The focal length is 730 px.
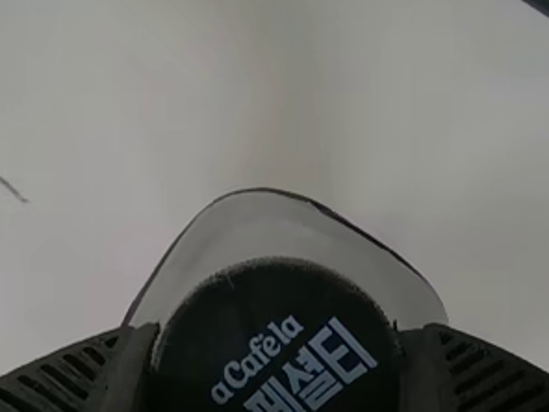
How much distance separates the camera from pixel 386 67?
32.0 centimetres

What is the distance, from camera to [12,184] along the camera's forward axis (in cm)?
31.0

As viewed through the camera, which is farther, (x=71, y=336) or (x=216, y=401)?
(x=71, y=336)

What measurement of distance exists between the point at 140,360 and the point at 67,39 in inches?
9.30

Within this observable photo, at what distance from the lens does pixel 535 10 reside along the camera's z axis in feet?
1.067

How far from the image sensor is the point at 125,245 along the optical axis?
0.308 meters

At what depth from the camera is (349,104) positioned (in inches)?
12.51

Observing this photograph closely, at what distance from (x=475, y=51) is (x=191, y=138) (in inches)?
5.06

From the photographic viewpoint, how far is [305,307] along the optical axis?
0.107 metres

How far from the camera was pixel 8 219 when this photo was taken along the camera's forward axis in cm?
30.9

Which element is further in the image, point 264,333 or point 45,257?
point 45,257

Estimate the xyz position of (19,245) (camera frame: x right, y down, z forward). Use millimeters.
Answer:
(-104, 17, 308)

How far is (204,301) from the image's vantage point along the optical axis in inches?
4.29

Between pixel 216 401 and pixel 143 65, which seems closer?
pixel 216 401

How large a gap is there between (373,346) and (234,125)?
218 mm

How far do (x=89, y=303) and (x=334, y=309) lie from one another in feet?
0.713

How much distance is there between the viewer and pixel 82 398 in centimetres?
10.2

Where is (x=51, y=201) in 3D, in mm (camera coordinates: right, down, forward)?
(-91, -1, 310)

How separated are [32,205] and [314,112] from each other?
0.123m

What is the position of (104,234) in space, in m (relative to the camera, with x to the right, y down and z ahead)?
(-0.070, 0.013, 0.309)
